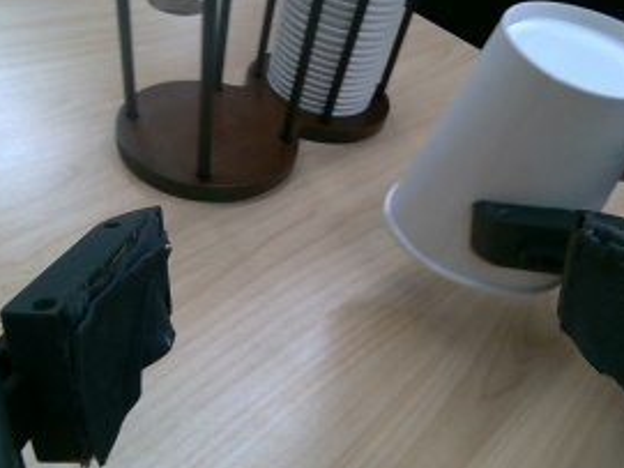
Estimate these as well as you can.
Between the rack located at column 208, row 141 and pixel column 535, row 162, which is nearer the lens? Reply in plain English.

Pixel column 535, row 162 is closest.

Tell me which of pixel column 459, row 340 and pixel column 447, row 180 sits nearer to the lens. Reply in plain English.

Should be pixel column 447, row 180.

How much distance lies between pixel column 447, row 284 and pixel column 516, row 328, point to point, in metres? Reply in plain English.

Approximately 0.041 meters.

How far away does pixel column 447, row 284 sit from the point where this was shot, in metres? Reply in plain English.

Somewhere near 0.268 meters.

Camera distance of pixel column 434, row 307, in metres? Reply in plain English.

That's 0.254 meters.

